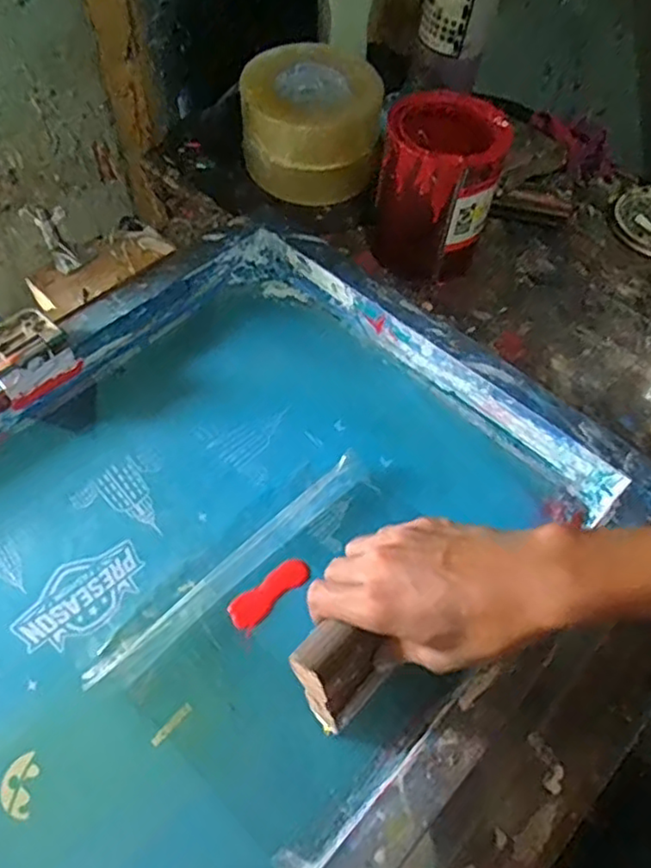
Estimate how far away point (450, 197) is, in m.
0.58
